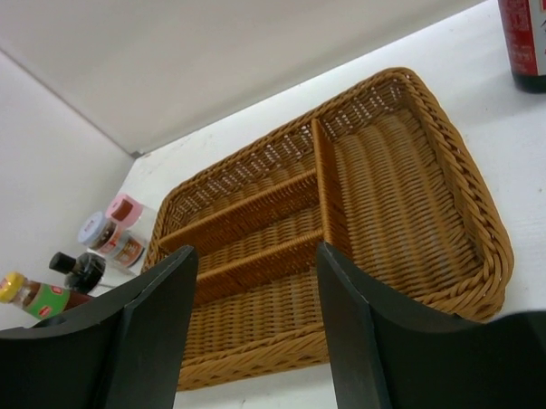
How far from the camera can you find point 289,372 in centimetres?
33.4

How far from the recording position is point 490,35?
432 millimetres

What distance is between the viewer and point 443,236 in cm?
31.2

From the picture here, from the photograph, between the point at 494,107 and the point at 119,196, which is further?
the point at 119,196

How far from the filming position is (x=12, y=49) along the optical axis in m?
0.759

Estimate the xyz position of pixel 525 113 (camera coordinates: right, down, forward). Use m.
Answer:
(0.244, -0.088, 0.344)

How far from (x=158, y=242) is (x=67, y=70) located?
53.7 cm

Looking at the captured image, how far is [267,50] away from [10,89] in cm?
59.0

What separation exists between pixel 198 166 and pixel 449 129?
0.482 m

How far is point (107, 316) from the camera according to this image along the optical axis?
7.4cm

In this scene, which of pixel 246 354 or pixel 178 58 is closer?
pixel 246 354

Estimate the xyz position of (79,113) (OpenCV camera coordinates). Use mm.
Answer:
(-494, -232, 893)

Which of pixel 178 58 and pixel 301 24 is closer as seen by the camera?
pixel 301 24

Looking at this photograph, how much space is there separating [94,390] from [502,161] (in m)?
0.370

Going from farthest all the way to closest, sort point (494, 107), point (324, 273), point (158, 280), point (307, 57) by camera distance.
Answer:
1. point (307, 57)
2. point (494, 107)
3. point (324, 273)
4. point (158, 280)

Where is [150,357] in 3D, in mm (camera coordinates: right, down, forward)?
(-31, 39, 90)

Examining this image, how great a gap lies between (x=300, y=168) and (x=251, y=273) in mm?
169

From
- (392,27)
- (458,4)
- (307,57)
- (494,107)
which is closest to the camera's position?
(494,107)

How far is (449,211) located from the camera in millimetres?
322

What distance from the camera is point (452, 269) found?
29.0 cm

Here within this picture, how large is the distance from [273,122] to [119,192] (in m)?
0.466

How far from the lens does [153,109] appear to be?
826 millimetres

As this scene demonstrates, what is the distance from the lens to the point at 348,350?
0.093 metres
